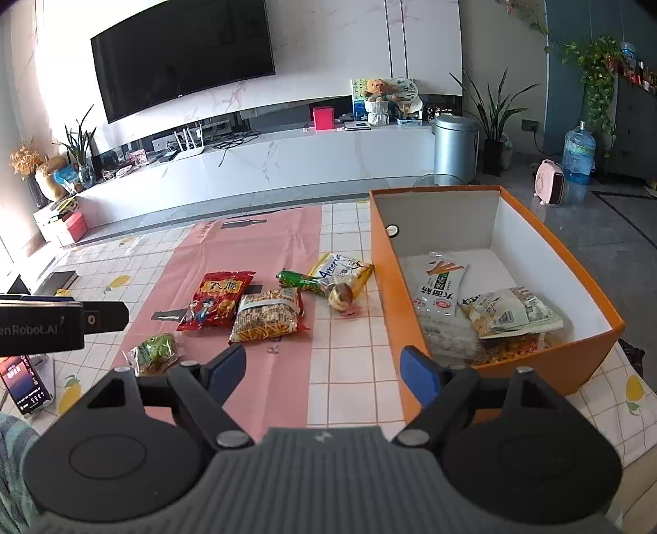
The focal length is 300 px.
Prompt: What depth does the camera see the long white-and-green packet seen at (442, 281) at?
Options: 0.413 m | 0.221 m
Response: 0.413 m

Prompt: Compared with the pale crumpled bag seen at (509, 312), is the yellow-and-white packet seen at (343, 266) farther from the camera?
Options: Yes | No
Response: Yes

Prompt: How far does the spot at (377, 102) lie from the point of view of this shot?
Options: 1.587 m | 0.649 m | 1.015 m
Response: 1.587 m

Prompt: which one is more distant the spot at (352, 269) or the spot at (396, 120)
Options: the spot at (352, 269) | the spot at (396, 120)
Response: the spot at (396, 120)

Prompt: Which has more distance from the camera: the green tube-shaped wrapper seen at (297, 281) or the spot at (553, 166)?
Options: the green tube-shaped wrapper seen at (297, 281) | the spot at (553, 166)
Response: the spot at (553, 166)

